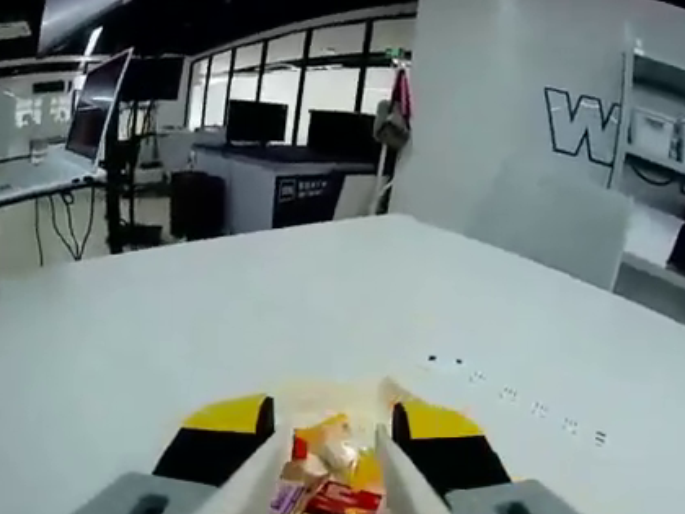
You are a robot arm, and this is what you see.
Q: What's the z-distance of the spot at (428, 59) from the camera?
A: Roughly 219 centimeters from the viewpoint.
Q: What depth does the camera see the spot at (333, 212) at?
A: Its depth is about 244 centimeters.
Q: Tell me how far into the scene the spot at (579, 43) sits, measured from the camera.
A: It's 163 centimeters away.
Q: Estimate depth: the spot at (433, 108).
A: It's about 226 centimeters away.
Q: How far from the camera would you say the spot at (426, 224) is?
A: That's 101 centimeters.
Q: Guess how far the spot at (230, 232) is from the lens.
A: I'd estimate 238 centimeters.
Q: what is distance of the spot at (98, 309) to the camera
A: 36 centimeters from the camera.
Q: how far is it the spot at (426, 224) to the spot at (230, 232)
A: roughly 173 centimeters
